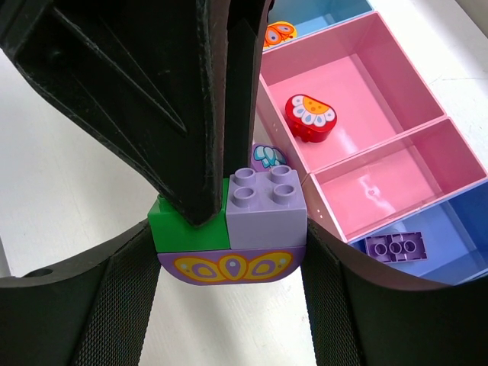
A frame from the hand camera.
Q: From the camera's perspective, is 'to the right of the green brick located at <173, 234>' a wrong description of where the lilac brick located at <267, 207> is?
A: No.
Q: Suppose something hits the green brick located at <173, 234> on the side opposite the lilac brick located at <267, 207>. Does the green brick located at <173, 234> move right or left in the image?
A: Right.
